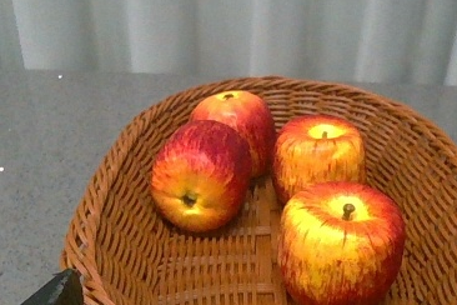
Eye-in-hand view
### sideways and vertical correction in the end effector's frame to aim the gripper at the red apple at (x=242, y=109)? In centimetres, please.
Move 1 centimetre to the left and 8 centimetres down.

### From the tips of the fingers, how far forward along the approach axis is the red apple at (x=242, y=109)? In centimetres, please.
27 centimetres more.

